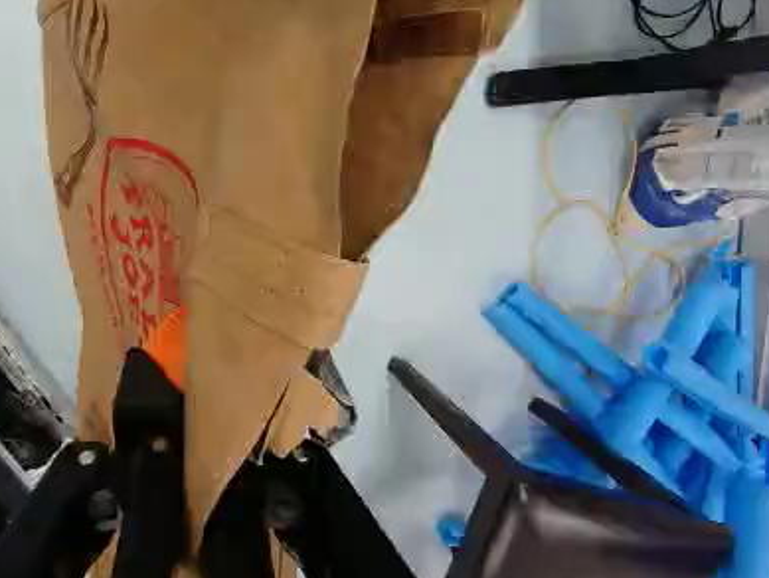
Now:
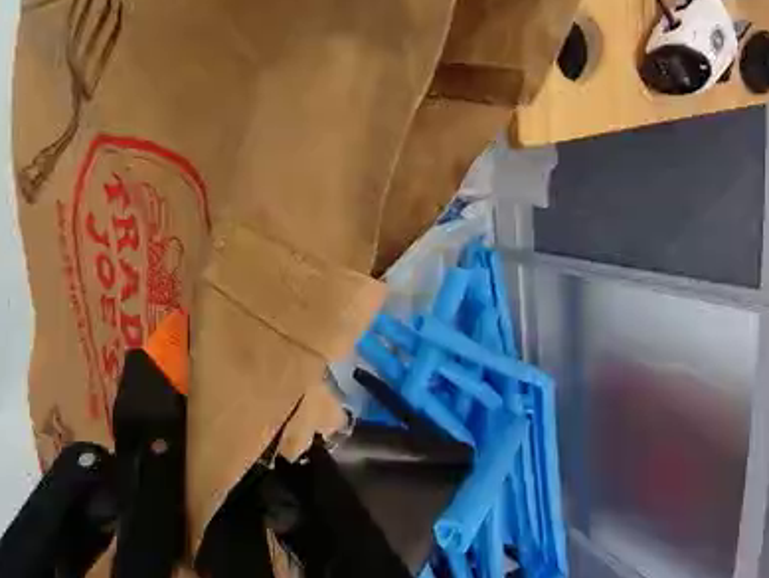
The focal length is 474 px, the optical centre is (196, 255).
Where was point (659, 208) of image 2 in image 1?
out of view
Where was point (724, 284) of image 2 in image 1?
out of view
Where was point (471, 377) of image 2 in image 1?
[696, 425]
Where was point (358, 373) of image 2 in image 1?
[540, 407]
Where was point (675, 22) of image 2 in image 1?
out of view
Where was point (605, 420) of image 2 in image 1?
out of view
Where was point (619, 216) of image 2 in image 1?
out of view
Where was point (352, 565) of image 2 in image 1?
on the gripper
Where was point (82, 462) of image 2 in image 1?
on the gripper
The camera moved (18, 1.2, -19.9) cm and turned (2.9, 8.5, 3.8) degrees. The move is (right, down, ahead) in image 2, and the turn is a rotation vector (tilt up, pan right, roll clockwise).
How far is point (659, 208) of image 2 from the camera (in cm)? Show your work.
Same point in image 1: out of view, so can't triangulate
Depth by eye ≈ 101.7 cm
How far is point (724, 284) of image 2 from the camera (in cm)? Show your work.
Same point in image 1: out of view, so can't triangulate
Depth by eye ≈ 93.1 cm
